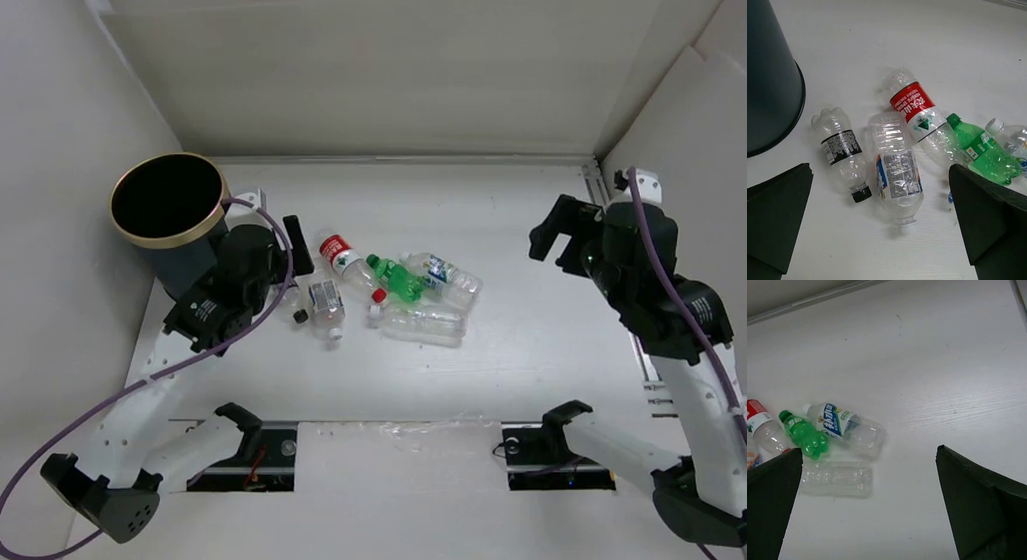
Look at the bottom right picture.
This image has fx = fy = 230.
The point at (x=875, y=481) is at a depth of 49.2 cm.
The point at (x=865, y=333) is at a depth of 58.5 cm.
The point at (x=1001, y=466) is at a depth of 44.9 cm.
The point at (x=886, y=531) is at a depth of 46.3 cm.
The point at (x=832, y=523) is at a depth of 48.9 cm.
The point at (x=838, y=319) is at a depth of 61.4 cm.
